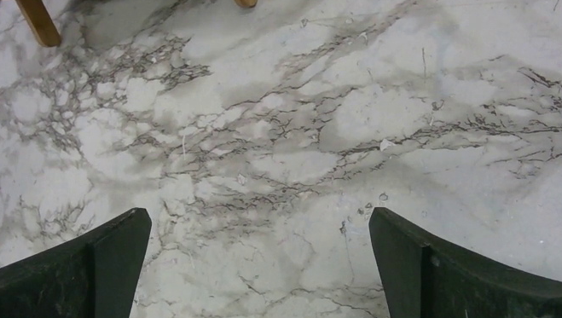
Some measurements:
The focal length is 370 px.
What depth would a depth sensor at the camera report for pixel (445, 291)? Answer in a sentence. The z-distance from the camera to pixel (445, 291) is 8.6 cm.
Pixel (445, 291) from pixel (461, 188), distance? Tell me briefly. Straight-line distance, pixel (445, 291) to pixel (461, 188): 16.6 cm.
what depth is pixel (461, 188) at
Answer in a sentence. The camera is separated from pixel (461, 188) by 23.3 cm.
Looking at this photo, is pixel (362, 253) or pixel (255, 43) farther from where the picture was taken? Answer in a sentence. Of pixel (362, 253) and pixel (255, 43), the camera is farther from pixel (255, 43).
